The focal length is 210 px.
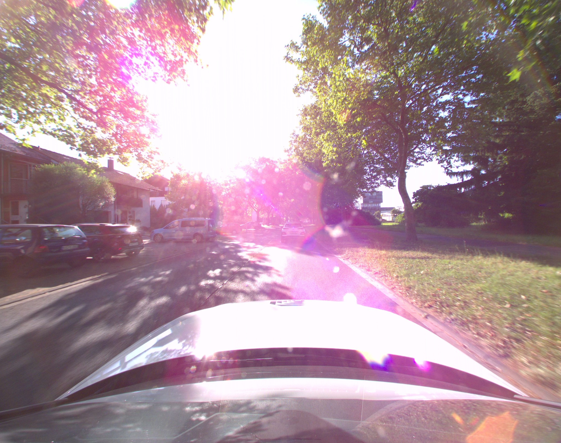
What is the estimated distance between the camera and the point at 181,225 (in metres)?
15.7

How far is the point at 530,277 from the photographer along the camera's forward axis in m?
4.60

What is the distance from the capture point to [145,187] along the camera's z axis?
2678 centimetres

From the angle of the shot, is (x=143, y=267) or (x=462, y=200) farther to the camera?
(x=462, y=200)

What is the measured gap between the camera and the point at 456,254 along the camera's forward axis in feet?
24.4

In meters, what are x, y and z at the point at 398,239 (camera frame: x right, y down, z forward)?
(7.24, 1.18, 13.30)

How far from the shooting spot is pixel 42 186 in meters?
13.7

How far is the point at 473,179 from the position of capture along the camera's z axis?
2067 centimetres

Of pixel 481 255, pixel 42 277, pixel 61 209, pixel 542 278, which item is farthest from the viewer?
pixel 61 209

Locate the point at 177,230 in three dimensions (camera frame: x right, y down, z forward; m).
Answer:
(-7.92, 0.75, 15.59)

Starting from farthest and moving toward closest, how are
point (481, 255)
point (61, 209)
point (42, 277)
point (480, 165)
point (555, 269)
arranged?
point (480, 165), point (61, 209), point (481, 255), point (42, 277), point (555, 269)

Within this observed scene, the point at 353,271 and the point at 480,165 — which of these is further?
the point at 480,165

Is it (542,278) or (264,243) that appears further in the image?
(264,243)

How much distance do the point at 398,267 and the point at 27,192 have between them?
26.1 meters

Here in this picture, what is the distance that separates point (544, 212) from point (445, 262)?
16.5 metres

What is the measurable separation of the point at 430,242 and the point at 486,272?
20.7ft

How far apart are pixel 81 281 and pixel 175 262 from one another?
2.85 metres

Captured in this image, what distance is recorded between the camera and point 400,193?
38.4ft

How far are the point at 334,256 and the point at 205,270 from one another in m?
5.20

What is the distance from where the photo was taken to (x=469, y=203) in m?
19.7

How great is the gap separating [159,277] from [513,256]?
10.8 metres

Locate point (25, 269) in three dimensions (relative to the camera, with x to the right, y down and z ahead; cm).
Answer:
(-701, 131, 569)

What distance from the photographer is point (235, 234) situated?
84.6 ft
